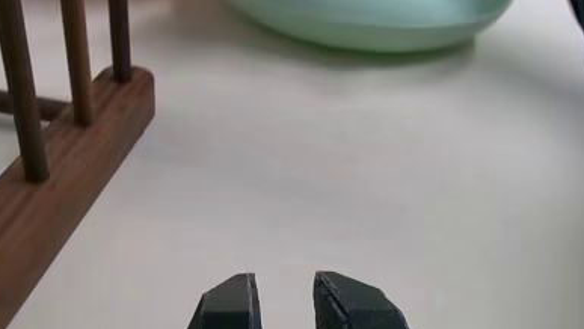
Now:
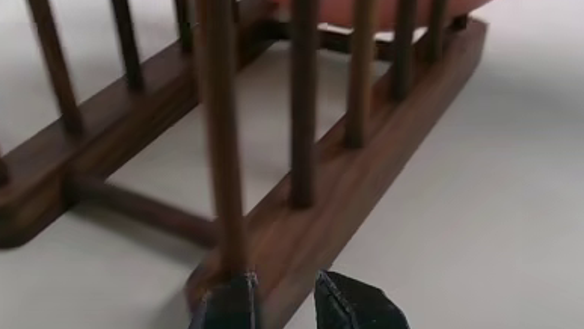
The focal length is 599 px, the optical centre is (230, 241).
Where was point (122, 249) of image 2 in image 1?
out of view
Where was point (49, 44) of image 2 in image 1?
out of view
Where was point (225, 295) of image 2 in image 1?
on the gripper
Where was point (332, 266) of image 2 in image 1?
out of view
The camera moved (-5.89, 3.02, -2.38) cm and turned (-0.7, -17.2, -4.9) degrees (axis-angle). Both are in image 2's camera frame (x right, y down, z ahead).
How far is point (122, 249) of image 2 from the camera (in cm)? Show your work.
Match in image 1: out of view, so can't triangulate
Depth by eye ≈ 20.2 cm
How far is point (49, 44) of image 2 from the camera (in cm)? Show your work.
Match in image 1: out of view, so can't triangulate
Depth by eye ≈ 20.2 cm
